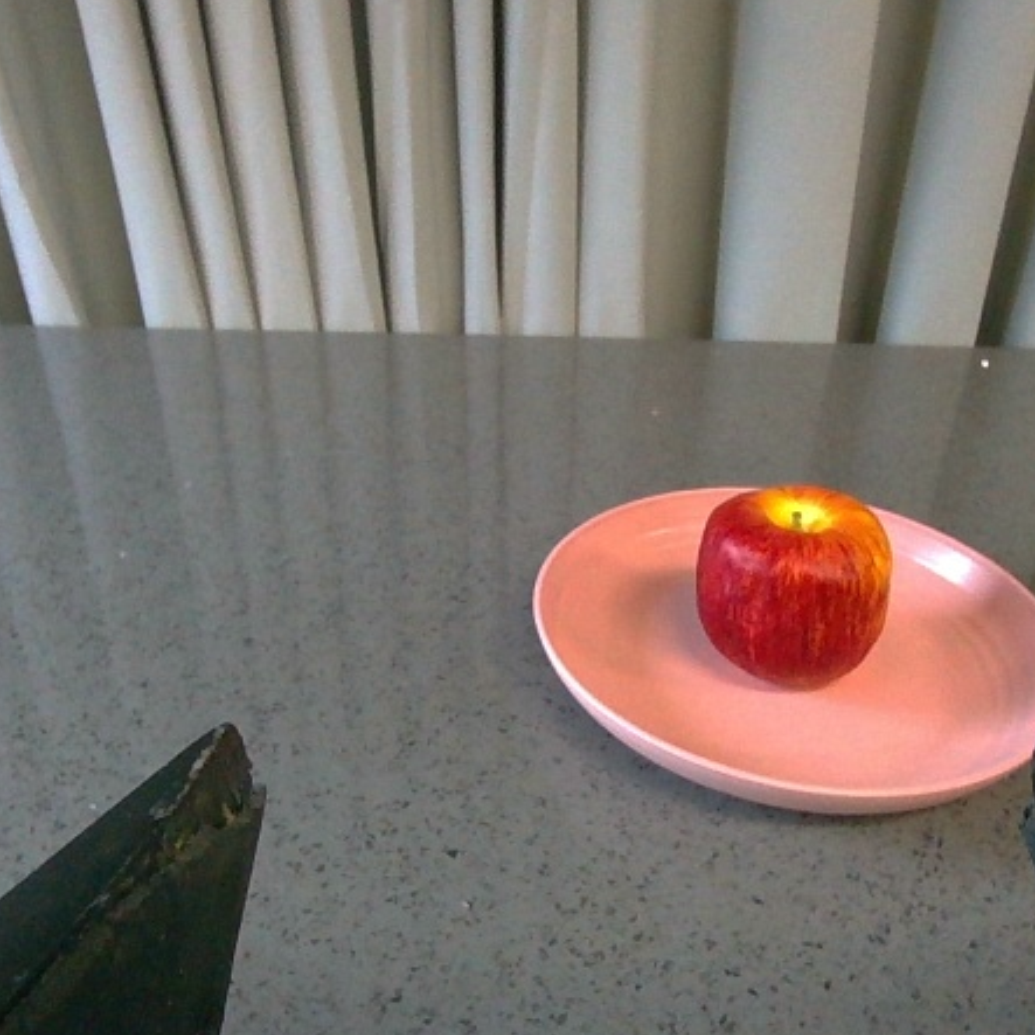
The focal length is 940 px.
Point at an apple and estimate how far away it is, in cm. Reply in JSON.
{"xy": [793, 557], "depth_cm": 31.1}
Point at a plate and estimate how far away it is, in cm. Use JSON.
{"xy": [945, 709], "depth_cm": 33.6}
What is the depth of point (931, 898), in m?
0.273
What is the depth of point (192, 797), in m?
0.083
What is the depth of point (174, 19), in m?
0.617
